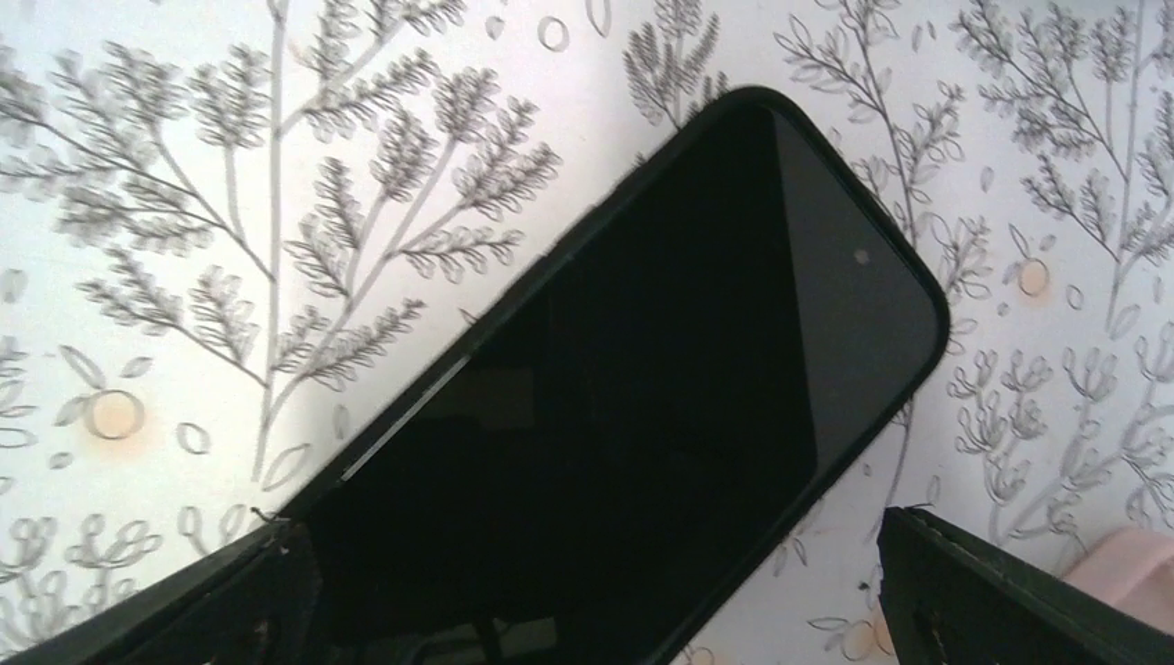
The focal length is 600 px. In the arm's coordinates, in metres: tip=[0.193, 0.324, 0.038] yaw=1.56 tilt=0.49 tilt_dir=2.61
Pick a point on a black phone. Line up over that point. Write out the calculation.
Black phone: pixel (623, 417)
Going straight down, the gripper lands at: (570, 503)
Offset right in the picture: about 0.011 m
Offset up in the picture: about 0.016 m
Picture right, in the arm's axes = (cos(yaw), sin(yaw)) = (cos(1.56), sin(1.56)) = (0.011, 1.000)
Picture up, in the arm's axes = (-sin(yaw), cos(yaw)) = (-1.000, 0.011)
Move = offset right * picture right + offset up * picture up = 0.011 * (0.011, 1.000) + 0.016 * (-1.000, 0.011) = (-0.016, 0.011) m
New position = tip + move = (0.193, 0.324) + (-0.016, 0.011) = (0.177, 0.335) m
Distance to move = sqrt((-0.016)^2 + 0.011^2) = 0.019 m
Lined up to begin with (within 0.02 m)? 0.019 < 0.02, so yes
